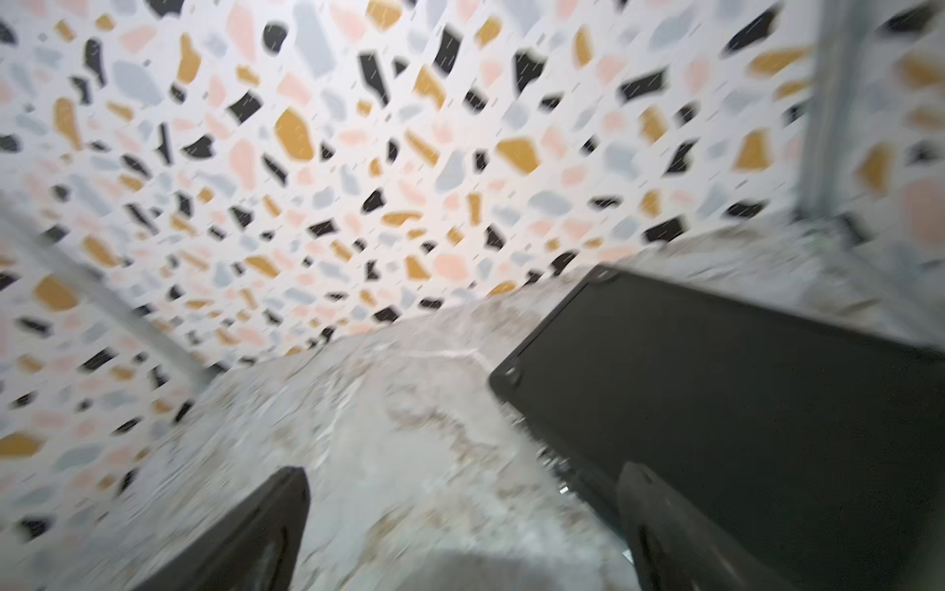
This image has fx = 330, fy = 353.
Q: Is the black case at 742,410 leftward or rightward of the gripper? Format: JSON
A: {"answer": "right"}
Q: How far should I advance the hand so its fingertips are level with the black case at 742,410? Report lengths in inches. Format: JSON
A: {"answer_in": 4.5}
